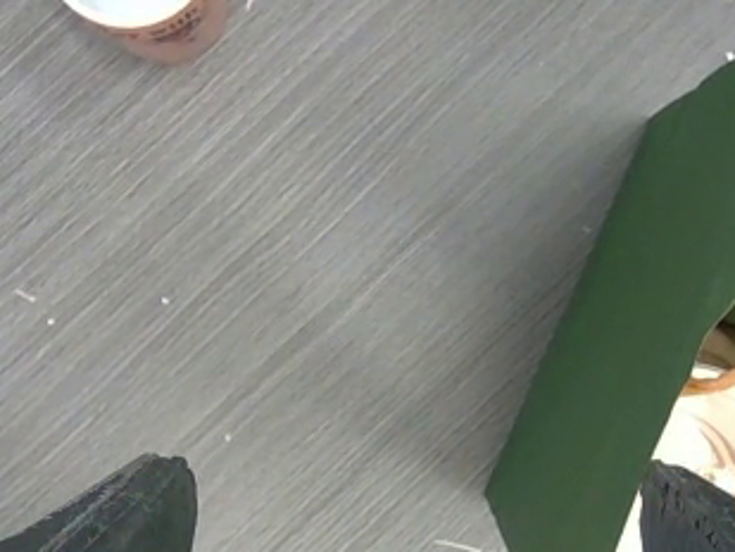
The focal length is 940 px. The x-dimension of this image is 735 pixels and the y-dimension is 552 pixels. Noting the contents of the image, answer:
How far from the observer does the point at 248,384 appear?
460 mm

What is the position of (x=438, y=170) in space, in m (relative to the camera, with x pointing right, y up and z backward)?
(0.036, 0.051, -0.466)

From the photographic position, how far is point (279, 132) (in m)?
0.468

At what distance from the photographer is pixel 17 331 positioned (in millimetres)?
463

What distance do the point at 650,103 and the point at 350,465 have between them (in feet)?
0.767

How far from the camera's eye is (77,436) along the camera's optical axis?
18.09 inches

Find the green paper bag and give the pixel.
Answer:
(624, 381)

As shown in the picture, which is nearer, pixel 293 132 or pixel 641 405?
pixel 641 405

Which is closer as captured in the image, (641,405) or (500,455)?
(641,405)

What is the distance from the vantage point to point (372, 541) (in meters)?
0.454

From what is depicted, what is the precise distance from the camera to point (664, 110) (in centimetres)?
44.0

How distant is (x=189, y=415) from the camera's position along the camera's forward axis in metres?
0.459

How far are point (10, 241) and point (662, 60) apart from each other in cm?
33.2

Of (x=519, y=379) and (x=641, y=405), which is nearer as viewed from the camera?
(x=641, y=405)

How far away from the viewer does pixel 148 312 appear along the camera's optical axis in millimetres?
463

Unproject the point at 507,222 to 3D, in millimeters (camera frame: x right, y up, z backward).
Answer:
(70, 26, -464)

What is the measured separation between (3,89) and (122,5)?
72 millimetres

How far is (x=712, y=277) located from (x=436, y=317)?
23.5cm
